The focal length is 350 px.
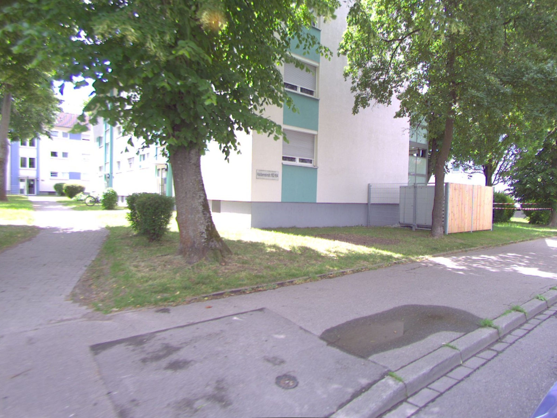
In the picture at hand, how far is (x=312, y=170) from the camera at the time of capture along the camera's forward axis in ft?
44.6

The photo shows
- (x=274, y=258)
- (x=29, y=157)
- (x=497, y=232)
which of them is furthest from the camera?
(x=29, y=157)

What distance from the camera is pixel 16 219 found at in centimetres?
1219

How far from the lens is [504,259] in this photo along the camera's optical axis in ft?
27.8

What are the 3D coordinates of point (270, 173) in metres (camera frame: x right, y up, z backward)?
(-0.28, 1.23, -12.39)

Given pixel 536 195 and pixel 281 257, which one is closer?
pixel 281 257

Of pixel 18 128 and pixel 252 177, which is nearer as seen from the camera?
pixel 252 177

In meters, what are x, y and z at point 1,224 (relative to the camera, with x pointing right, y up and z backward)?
(-8.47, -0.44, -11.01)

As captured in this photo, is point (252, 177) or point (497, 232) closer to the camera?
point (252, 177)

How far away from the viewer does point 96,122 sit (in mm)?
4639

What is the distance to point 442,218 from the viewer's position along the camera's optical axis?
11.7m

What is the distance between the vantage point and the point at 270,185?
12429 millimetres

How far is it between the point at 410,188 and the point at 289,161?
5929 millimetres

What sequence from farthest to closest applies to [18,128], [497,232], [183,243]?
[18,128] → [497,232] → [183,243]

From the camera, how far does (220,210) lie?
550 inches

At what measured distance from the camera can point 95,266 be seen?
6437mm

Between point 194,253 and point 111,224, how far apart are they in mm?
7394

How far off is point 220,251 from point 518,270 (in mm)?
6275

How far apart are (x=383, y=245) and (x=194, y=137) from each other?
6105 millimetres

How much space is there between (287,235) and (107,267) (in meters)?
5.28

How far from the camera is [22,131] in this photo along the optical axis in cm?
2859

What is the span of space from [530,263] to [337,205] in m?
7.64

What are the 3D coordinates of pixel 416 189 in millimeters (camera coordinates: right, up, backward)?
(5622, 756, -13744)
